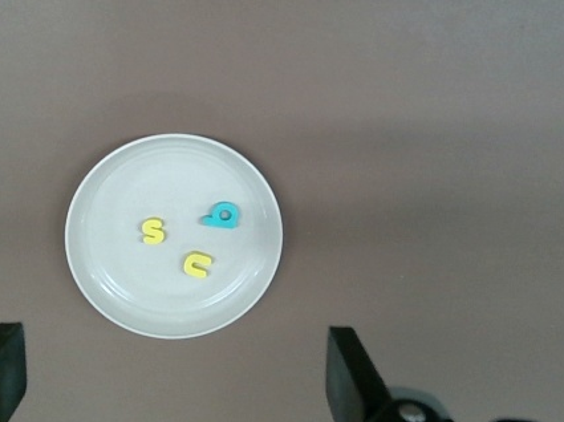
Q1. Must the jaws be moved left so they line up with the plate @ column 120, row 190? (yes/no)
A1. Yes

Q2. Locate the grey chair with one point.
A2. Can't see any grey chair

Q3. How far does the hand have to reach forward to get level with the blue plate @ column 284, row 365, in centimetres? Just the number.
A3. Not in view

